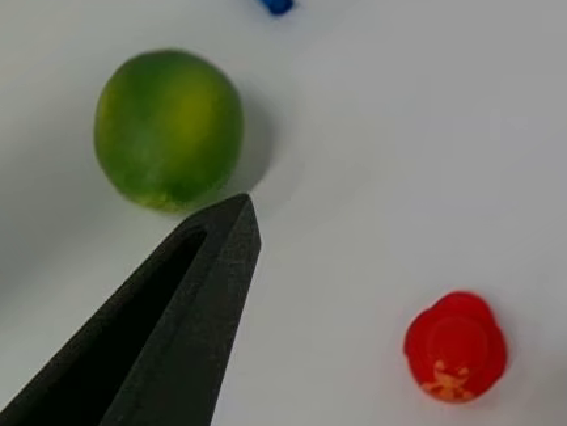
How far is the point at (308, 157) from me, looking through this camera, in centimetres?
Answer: 46.1
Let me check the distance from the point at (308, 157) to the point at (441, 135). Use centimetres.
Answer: 7.5
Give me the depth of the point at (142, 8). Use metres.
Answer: 0.541
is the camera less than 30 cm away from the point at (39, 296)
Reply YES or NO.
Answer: NO
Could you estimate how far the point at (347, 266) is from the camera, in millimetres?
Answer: 415
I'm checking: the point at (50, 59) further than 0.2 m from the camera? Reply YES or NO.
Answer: YES
